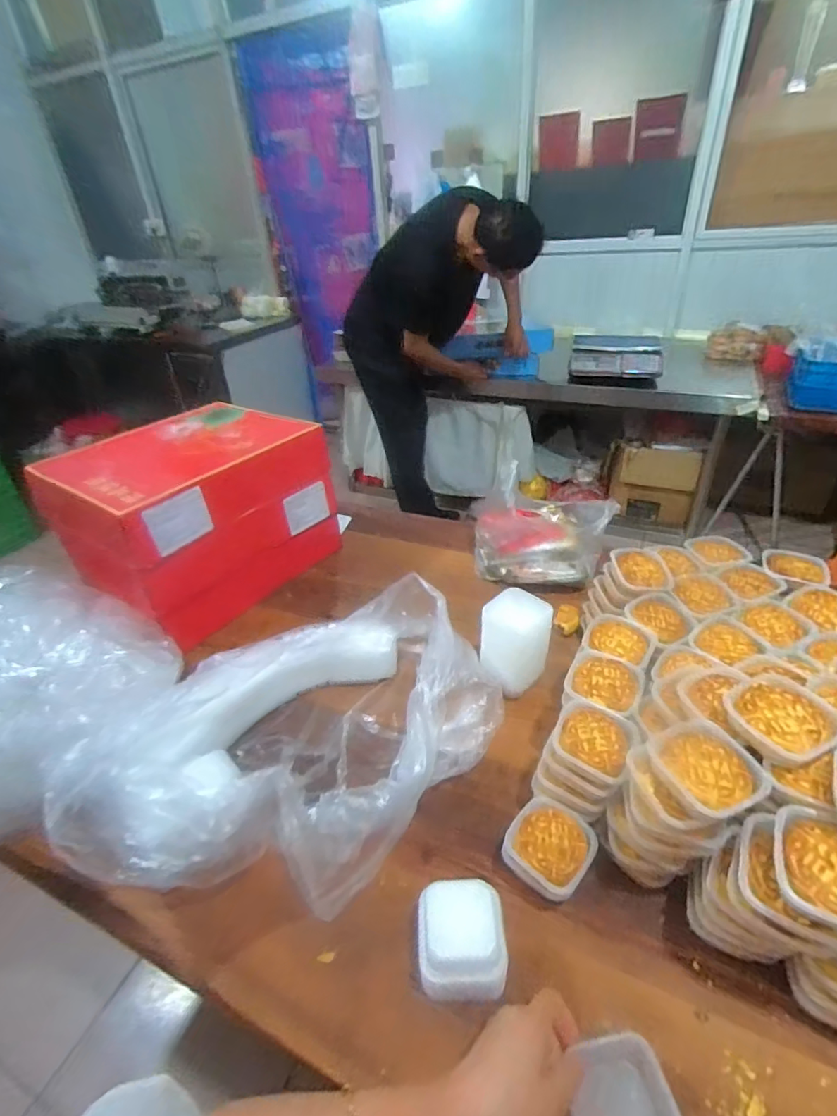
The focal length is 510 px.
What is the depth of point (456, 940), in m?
0.443
